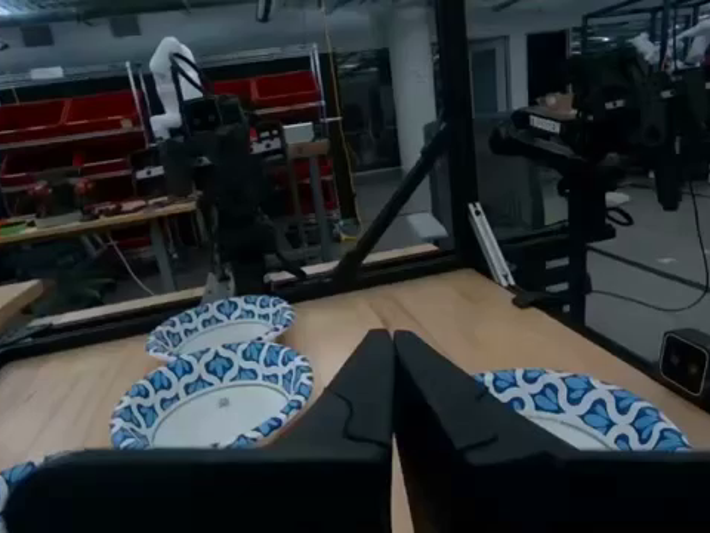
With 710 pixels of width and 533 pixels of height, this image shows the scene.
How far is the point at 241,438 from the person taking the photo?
1.278ft

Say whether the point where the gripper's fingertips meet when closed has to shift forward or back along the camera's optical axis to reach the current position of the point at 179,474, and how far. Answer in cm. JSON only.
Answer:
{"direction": "back", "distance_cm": 7.5}

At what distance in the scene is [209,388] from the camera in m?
0.51

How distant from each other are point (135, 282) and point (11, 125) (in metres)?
1.49

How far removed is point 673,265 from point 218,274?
2.92 m

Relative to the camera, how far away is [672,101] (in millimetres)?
693

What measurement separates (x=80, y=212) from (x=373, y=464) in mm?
3359

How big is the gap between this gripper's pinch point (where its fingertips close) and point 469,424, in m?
0.04

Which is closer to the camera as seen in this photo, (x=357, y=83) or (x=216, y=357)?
(x=216, y=357)

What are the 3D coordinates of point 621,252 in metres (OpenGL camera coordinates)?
(1.760, 0.092, -3.123)

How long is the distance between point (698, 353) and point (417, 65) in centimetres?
447.3

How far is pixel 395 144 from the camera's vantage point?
14.727 ft

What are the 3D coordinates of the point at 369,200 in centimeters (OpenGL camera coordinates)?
(11.9, 56.0, -409.6)

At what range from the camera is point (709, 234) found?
3.22m

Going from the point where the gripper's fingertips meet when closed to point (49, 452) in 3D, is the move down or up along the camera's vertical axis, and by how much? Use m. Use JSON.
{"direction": "down", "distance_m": 0.163}

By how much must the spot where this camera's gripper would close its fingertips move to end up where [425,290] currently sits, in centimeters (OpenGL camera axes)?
(9.8, -1.8, -63.4)

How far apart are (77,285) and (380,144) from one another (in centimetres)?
278.7

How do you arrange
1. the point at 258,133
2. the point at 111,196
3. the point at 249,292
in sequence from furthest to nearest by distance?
the point at 111,196
the point at 249,292
the point at 258,133

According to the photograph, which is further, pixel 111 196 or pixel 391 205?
pixel 111 196

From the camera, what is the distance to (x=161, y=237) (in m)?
2.99

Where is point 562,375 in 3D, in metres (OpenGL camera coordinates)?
(0.172, -0.090, -0.393)

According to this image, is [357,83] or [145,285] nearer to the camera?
[145,285]

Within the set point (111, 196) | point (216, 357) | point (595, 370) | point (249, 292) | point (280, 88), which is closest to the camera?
point (595, 370)

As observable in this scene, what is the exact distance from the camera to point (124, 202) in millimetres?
3008

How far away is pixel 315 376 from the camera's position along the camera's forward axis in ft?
1.76

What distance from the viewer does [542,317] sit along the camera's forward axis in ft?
1.96

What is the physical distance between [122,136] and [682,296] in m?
3.80
